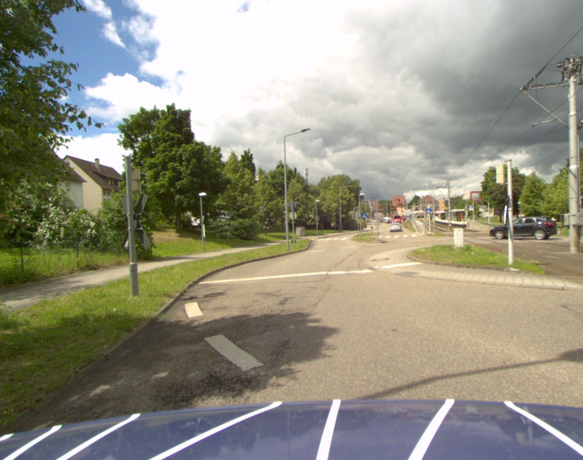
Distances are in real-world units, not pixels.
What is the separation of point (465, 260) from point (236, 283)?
7.97 m

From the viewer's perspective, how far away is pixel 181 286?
33.7 ft

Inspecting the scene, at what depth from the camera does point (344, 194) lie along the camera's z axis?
62568 mm

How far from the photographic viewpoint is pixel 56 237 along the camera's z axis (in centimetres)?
1953

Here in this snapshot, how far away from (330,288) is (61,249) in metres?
15.0

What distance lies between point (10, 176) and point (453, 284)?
8417 mm

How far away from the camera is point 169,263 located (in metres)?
17.0

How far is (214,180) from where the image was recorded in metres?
28.6

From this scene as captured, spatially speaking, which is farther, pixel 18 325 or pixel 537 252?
pixel 537 252

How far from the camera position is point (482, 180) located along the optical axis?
72631 millimetres

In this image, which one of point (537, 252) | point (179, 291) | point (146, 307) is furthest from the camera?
point (537, 252)

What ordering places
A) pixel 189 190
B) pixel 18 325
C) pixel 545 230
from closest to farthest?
pixel 18 325 → pixel 545 230 → pixel 189 190

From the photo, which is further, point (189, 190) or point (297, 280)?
point (189, 190)

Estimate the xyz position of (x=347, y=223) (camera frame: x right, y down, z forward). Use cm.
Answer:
(1173, -125, 6733)

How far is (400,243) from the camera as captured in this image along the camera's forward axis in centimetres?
2486

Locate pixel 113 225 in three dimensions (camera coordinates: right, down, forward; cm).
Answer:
(-799, -22, 1669)

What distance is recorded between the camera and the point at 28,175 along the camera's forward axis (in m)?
4.88

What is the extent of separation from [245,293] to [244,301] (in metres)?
1.31

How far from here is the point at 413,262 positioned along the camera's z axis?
12.6 meters

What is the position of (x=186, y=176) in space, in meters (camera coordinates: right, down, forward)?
(-7.86, -4.13, 27.35)

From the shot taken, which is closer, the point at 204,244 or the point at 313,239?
the point at 204,244

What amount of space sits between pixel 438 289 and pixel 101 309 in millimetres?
7165

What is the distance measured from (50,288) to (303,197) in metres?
40.3
